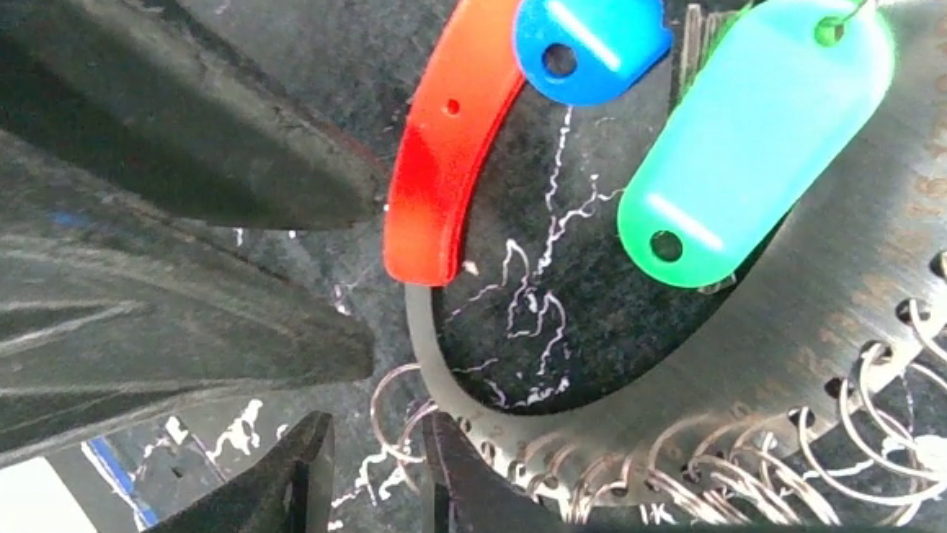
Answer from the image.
- Suppose the picture is mirrored top-to-bottom. Is the teal tag located at (791, 85) then to the right or left of the blue tag located at (593, 40)?
= right
- Slicing the image top to bottom at a point between the blue tag located at (593, 40) and the teal tag located at (791, 85), would the blue tag located at (593, 40) be in the right or left half?
= left
